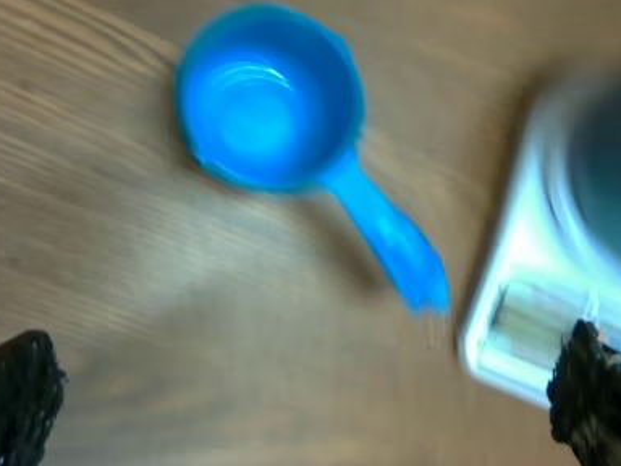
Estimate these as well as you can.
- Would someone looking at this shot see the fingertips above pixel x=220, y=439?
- yes
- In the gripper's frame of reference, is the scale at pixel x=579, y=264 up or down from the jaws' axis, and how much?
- down by 4.6in
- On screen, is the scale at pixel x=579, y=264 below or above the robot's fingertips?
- above
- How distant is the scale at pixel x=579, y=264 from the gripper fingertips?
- 10.9in
